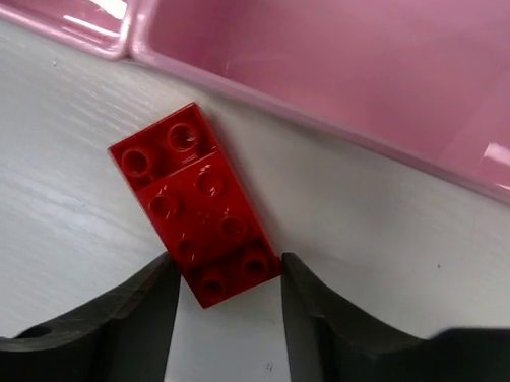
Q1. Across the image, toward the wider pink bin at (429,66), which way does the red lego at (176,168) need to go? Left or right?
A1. right

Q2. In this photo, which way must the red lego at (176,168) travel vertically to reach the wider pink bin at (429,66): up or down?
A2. up

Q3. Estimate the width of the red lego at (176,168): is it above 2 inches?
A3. nope

